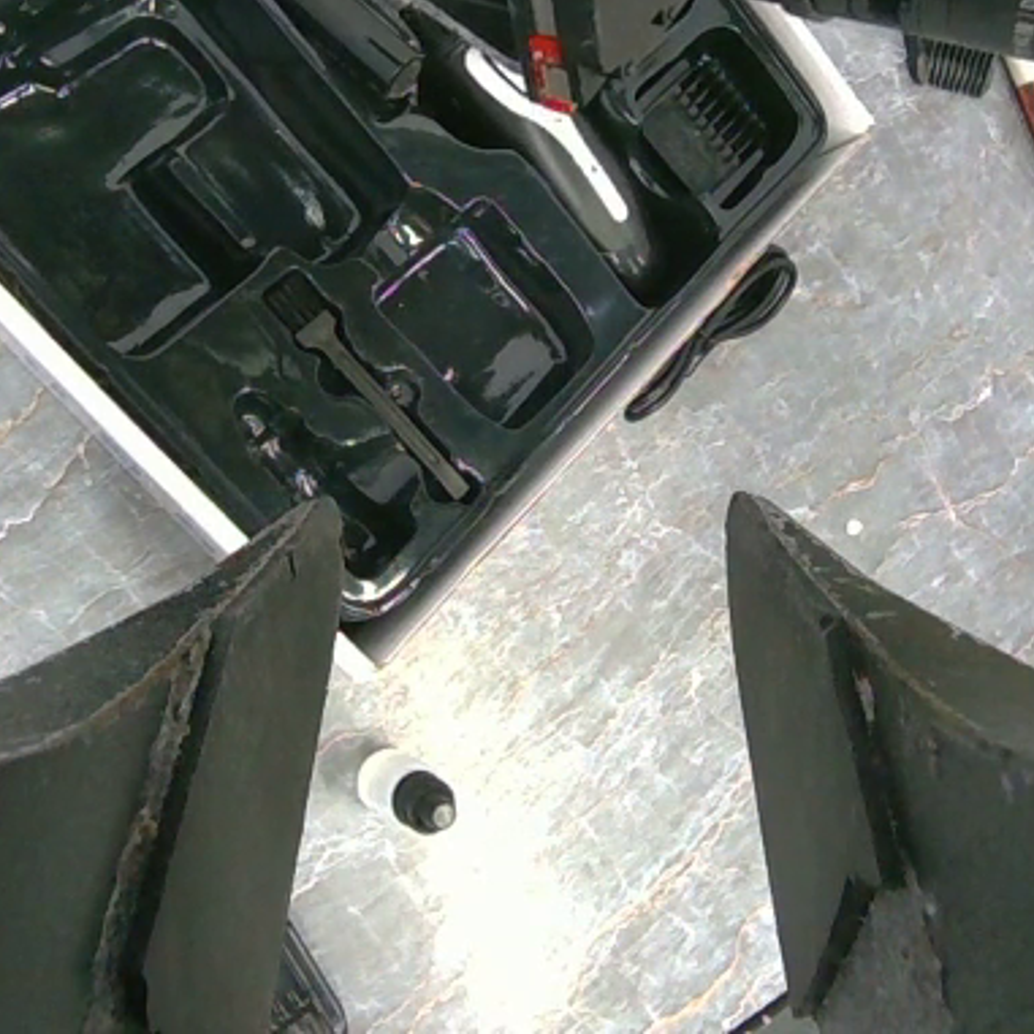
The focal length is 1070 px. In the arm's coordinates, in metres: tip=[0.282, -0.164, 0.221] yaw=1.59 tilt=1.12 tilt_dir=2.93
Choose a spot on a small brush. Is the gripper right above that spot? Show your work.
Small brush: pixel (297, 302)
Going straight down, the gripper lands at: (260, 561)
Error right in the image: about -0.003 m
Error up in the image: about 0.071 m
Image right, in the arm's axes = (cos(yaw), sin(yaw)) = (cos(1.59), sin(1.59)) = (-0.019, 1.000)
Image up, in the arm's axes = (-sin(yaw), cos(yaw)) = (-1.000, -0.019)
Move = error right * image right + error up * image up = -0.003 * (-0.019, 1.000) + 0.071 * (-1.000, -0.019) = (-0.071, -0.004) m
New position = tip + move = (0.282, -0.164) + (-0.071, -0.004) = (0.211, -0.168) m
Distance to move = sqrt((-0.071)^2 + (-0.004)^2) = 0.071 m
Lined up (within 0.02 m)? 0.071 >= 0.02, so no
